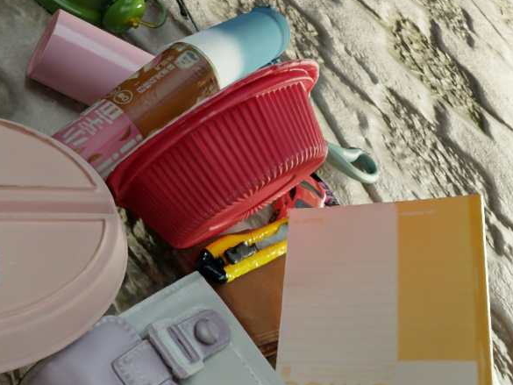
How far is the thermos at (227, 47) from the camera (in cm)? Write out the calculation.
Edges: (177, 42), (291, 33)
Physical span parallel to the image plane ≈ 12.0 cm
Span in pixels = √((291 − 177)² + (42 − 33)²) = 114 px
Focal length ≈ 800 px
Distance = focal length × physical span / span in pixels = 800 × 12.0 / 114 = 84.2 cm
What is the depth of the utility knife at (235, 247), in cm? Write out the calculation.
Edges: (193, 268), (287, 223)
Physical span parallel to the image plane ≈ 8.4 cm
Span in pixels = √((287 − 193)² + (268 − 223)²) = 104 px
Distance = focal length × physical span / span in pixels = 800 × 8.4 / 104 = 64.6 cm
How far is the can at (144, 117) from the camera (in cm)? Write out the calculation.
Edges: (79, 155), (206, 57)
Physical span parallel to the image plane ≈ 12.4 cm
Span in pixels = √((206 − 79)² + (155 − 57)²) = 160 px
Distance = focal length × physical span / span in pixels = 800 × 12.4 / 160 = 62.0 cm
